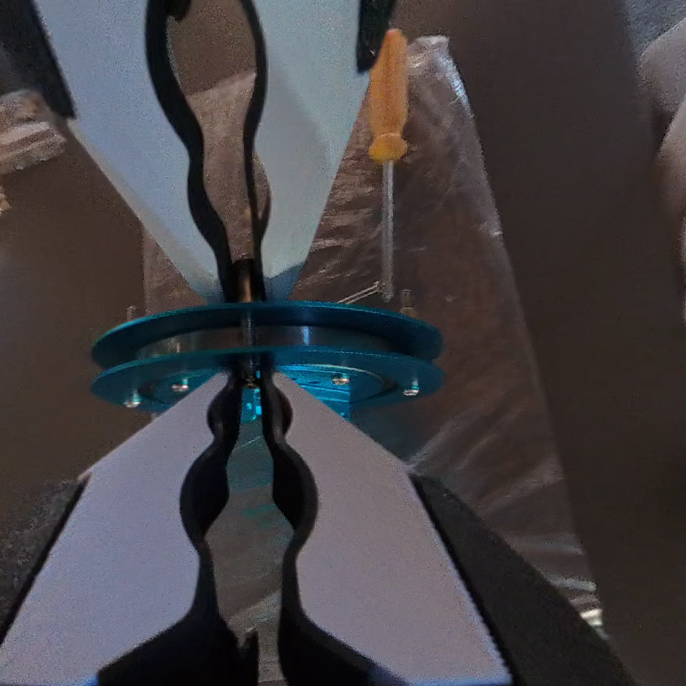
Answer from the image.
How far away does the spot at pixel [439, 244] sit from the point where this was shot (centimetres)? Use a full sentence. In this image, the depth of the spot at pixel [439, 244] is roughly 27.9 centimetres.
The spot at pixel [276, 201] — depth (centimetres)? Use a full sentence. Along the camera's viewing axis, the spot at pixel [276, 201] is 13.1 centimetres out.
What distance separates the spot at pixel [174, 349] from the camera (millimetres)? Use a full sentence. In this image, the depth of the spot at pixel [174, 349] is roughly 141 millimetres.
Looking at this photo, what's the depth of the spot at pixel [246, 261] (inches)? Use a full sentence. The spot at pixel [246, 261] is at a depth of 5.8 inches.
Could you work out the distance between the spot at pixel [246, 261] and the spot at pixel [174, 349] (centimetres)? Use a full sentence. A string stretched from the spot at pixel [246, 261] to the spot at pixel [174, 349] would measure 3.0 centimetres.
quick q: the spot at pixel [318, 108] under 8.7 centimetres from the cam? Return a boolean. false
